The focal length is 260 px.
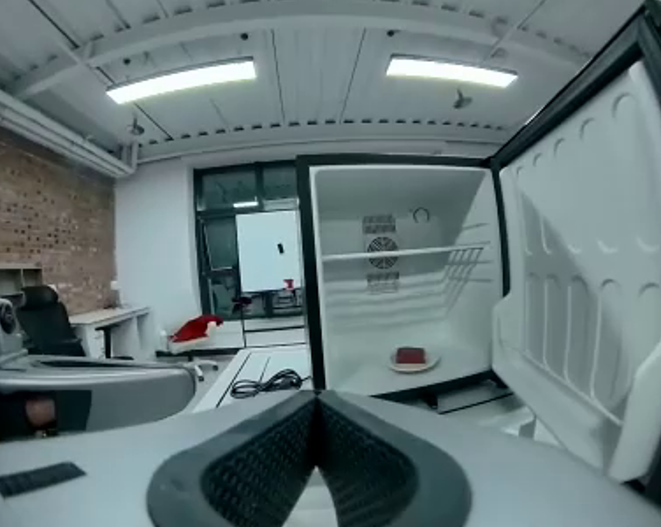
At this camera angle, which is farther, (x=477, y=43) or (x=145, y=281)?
(x=145, y=281)

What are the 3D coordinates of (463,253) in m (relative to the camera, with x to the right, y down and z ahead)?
(0.321, -0.023, 0.607)

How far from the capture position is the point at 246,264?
3186 millimetres

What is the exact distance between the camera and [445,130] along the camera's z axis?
3564 millimetres

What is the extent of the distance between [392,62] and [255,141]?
7.241ft

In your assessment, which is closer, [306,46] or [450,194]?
[450,194]

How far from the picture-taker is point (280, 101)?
2766 millimetres

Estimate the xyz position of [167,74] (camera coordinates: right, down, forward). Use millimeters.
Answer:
(-1213, -1430, 1537)

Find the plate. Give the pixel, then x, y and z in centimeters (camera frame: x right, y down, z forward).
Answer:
(429, 360), at (22.5, 22.0, 56.2)

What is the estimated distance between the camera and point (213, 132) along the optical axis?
3.24 meters

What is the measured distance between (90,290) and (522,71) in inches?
220.09

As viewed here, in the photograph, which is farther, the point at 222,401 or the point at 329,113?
the point at 329,113

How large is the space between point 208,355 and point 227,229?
1.72 metres

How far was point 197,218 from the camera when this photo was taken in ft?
11.43

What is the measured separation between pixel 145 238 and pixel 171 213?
0.51m

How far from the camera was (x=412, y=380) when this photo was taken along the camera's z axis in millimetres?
500

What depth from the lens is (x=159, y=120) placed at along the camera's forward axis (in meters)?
2.64

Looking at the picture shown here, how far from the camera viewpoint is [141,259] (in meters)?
3.14
